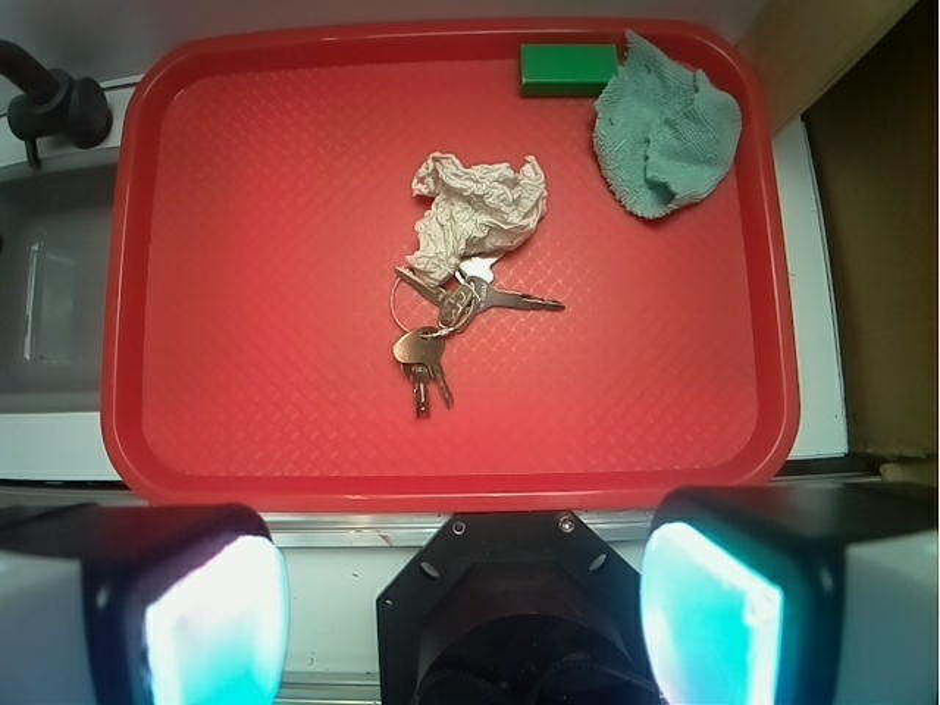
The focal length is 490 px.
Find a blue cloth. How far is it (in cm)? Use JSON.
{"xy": [669, 131], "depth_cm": 29.1}
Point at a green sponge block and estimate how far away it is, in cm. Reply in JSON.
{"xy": [569, 69], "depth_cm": 29.8}
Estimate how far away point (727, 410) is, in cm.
28.6
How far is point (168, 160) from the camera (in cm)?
30.7
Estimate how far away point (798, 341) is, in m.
0.291
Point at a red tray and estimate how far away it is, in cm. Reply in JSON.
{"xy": [266, 426], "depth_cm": 28.9}
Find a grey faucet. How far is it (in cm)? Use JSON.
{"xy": [52, 100], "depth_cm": 28.5}
